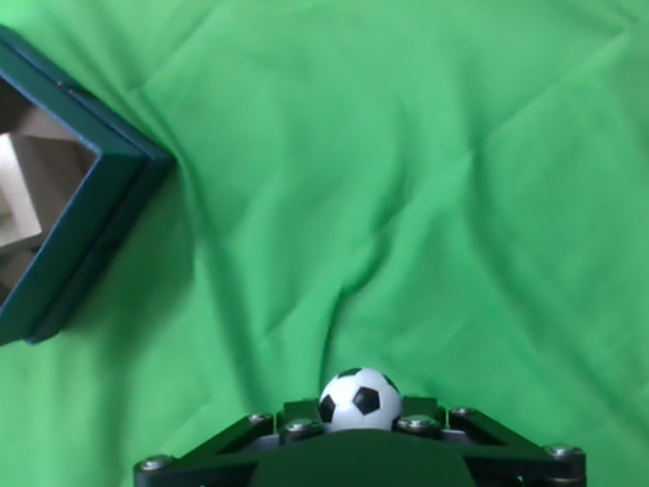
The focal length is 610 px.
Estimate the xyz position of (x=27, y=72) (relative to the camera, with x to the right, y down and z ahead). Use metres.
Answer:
(-0.180, -0.104, 0.390)

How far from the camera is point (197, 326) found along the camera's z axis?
16.82 inches

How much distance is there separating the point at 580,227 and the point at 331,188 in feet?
0.52

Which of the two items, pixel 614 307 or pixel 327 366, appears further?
pixel 327 366

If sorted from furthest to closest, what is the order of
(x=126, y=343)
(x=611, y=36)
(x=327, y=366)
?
(x=126, y=343), (x=327, y=366), (x=611, y=36)

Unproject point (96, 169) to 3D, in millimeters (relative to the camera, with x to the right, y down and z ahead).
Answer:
(-126, -41, 352)

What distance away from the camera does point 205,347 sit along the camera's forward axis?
1.401 feet

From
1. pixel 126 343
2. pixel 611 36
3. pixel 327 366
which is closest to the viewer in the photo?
pixel 611 36

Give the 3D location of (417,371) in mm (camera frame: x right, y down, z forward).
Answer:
(61, 83, 397)

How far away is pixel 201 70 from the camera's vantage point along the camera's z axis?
0.41 metres

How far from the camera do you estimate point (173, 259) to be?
42.7 cm

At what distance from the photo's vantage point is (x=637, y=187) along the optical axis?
357 mm

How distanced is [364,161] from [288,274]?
90 mm

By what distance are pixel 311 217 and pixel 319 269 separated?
3.4 cm

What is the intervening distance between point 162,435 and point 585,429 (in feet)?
0.93

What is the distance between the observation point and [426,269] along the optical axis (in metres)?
0.39

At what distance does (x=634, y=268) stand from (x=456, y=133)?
13.6 centimetres

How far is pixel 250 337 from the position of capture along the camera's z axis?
1.376 feet

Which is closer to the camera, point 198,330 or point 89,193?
point 89,193

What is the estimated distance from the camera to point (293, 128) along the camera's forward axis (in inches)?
15.81

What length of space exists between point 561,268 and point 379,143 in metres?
0.14

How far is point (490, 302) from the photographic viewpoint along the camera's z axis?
15.06 inches

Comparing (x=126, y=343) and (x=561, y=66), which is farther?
(x=126, y=343)
